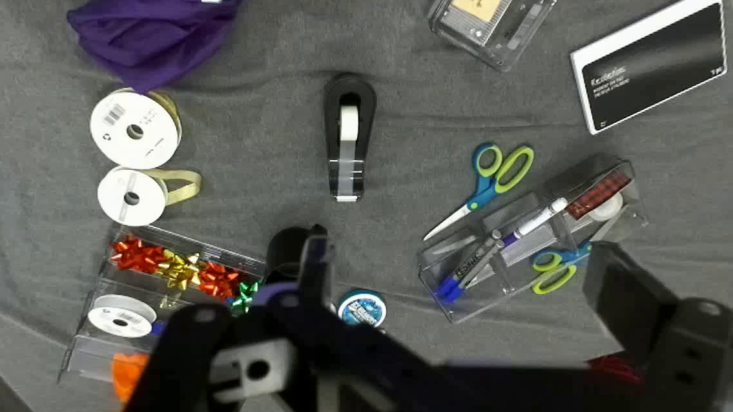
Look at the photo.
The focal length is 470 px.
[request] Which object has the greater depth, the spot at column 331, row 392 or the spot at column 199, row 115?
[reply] the spot at column 199, row 115
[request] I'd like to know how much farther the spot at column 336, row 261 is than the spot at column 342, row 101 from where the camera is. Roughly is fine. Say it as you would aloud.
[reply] one hundred fifty-nine millimetres
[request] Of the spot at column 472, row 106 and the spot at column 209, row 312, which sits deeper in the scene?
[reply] the spot at column 472, row 106
